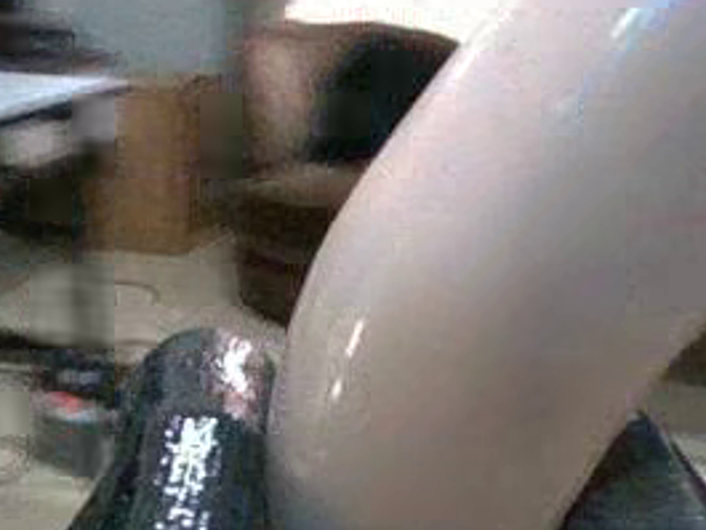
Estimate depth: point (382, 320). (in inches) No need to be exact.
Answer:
Somewhere near 3 in.
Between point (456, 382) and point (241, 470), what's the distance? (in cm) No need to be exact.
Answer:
They're about 2 cm apart.
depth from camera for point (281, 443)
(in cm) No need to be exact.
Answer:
It's about 7 cm away.
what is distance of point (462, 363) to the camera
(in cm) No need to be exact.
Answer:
About 6 cm.
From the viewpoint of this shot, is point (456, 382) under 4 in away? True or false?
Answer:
True.
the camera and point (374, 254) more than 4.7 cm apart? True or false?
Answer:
True.
